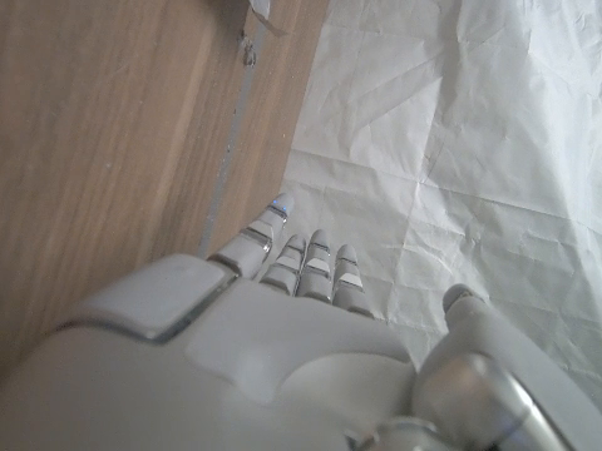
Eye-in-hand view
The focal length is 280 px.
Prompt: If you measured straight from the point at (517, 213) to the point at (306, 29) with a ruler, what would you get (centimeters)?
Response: ~45.1 cm

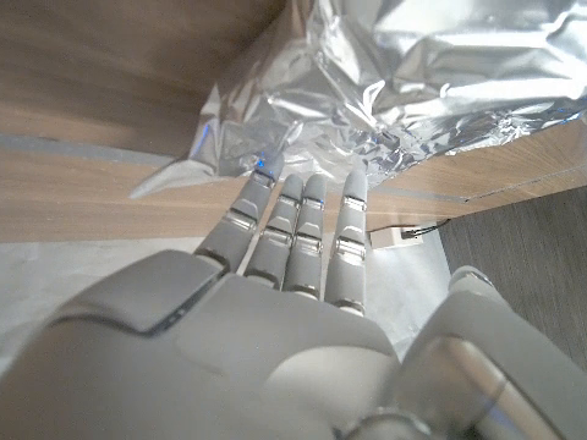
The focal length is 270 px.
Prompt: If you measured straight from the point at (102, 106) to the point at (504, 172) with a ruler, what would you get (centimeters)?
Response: ~37.5 cm

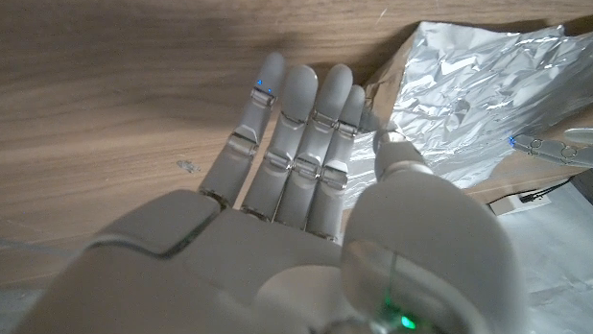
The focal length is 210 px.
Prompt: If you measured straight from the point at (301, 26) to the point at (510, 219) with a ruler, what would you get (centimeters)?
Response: ~93.4 cm

